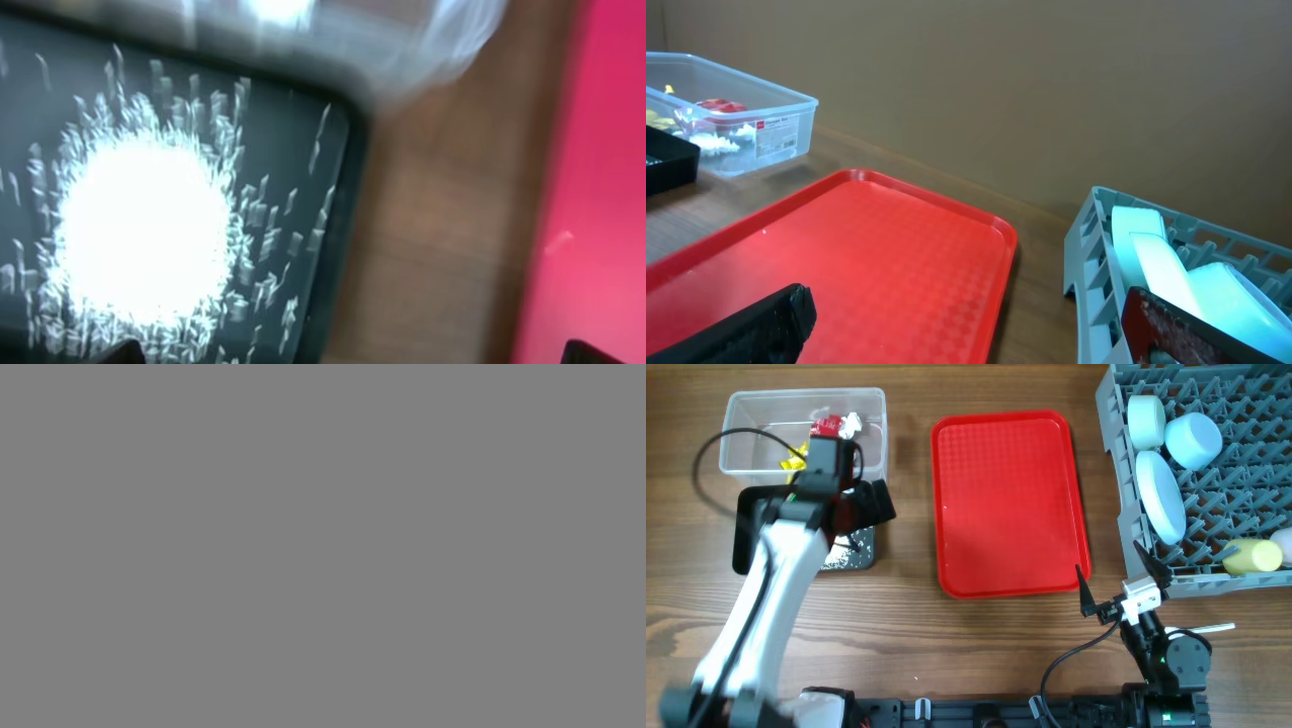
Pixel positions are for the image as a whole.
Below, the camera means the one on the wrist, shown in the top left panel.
The separation between the fingertips and the black tub near (338,238) measures 15.7 cm.
